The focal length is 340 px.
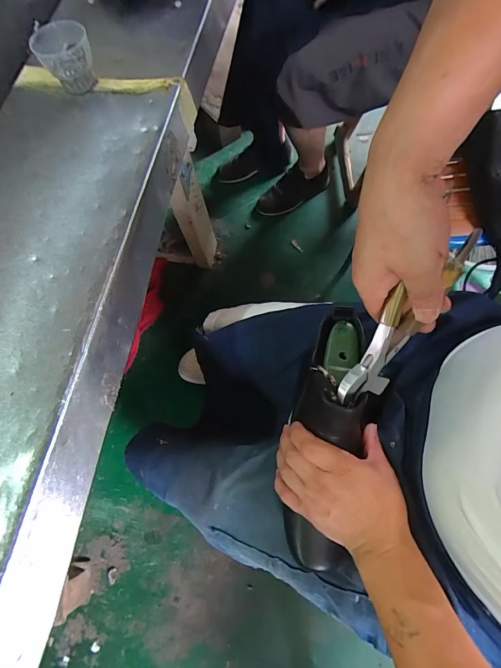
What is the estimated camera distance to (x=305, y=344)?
18.45 inches

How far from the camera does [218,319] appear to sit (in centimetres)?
54.8

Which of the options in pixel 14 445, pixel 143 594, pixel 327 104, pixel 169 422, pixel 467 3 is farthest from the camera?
pixel 169 422

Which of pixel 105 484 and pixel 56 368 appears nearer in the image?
pixel 56 368

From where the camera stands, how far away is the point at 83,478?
318mm

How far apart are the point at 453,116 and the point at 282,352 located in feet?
1.061

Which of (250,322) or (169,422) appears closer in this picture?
(250,322)

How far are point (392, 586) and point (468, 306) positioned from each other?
1.024ft

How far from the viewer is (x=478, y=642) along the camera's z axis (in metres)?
0.332

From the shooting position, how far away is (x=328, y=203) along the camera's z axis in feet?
3.986

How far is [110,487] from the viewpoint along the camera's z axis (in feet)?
3.141

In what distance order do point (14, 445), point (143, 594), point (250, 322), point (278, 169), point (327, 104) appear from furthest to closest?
1. point (278, 169)
2. point (143, 594)
3. point (327, 104)
4. point (250, 322)
5. point (14, 445)

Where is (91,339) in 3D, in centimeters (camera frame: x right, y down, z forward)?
(-15.1, 0.5, 32.5)

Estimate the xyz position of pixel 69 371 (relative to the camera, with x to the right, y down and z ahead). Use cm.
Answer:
(-16.8, 3.5, 31.7)

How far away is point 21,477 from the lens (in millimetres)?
292

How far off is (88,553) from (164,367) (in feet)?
1.736

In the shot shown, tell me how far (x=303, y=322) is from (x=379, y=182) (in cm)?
26.7

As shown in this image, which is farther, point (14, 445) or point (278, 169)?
point (278, 169)

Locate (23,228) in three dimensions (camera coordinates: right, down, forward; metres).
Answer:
(-0.245, -0.114, 0.370)

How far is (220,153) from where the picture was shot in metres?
1.357

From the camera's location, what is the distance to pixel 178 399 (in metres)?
1.096

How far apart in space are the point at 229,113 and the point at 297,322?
1005mm

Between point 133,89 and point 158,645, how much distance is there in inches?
44.62
